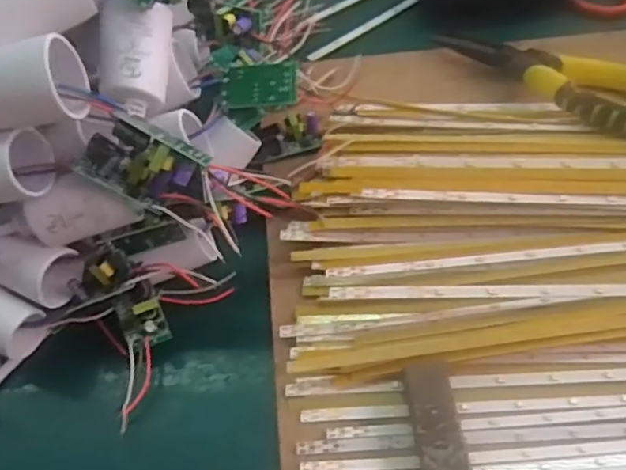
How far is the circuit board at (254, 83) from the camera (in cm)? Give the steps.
Edges: (219, 89), (297, 84)
Real size ≈ 3.8 cm
Size in the image = √((297 - 219)² + (89 - 84)²) = 78 px
Focal length ≈ 600 px
Depth = focal length · real size / size in the image = 600 · 3.8 / 78 = 29.2 cm
